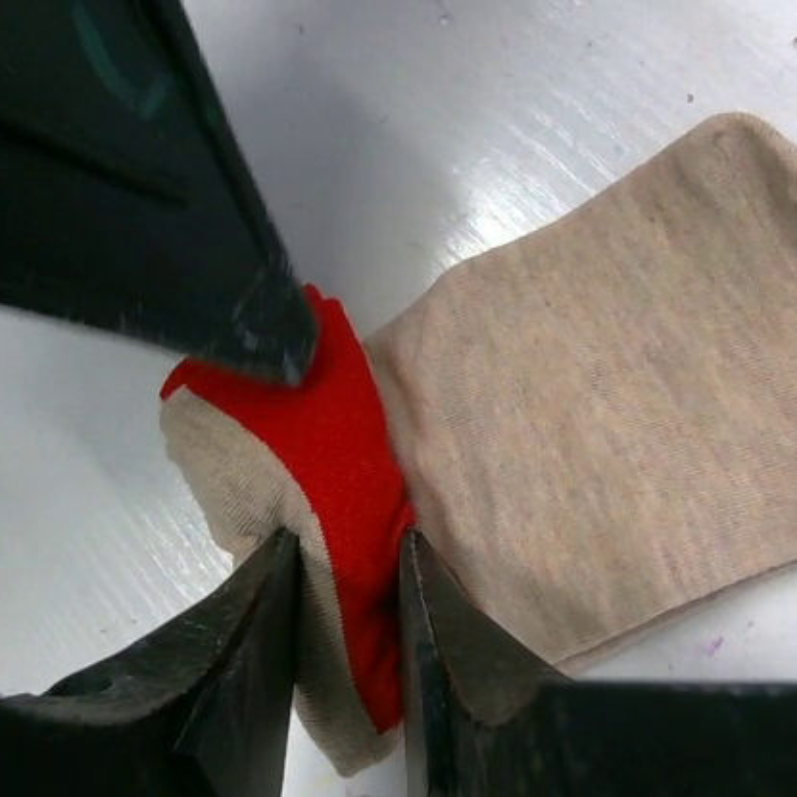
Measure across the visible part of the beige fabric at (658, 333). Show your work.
Physical span ≈ 7.8 cm
Edges: (584, 205), (790, 561)
Span in the image = sqrt((790 - 584)^2 + (561 - 205)^2) = 411 px
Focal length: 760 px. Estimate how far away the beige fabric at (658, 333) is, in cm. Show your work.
Depth = focal length * physical span / span in the image = 760 * 7.8 / 411 = 14.4 cm
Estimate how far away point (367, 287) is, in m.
0.171
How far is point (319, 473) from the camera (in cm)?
13.4
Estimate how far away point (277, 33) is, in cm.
18.5
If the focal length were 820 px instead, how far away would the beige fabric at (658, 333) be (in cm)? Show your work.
Depth = focal length * physical span / span in the image = 820 * 7.8 / 411 = 15.6 cm
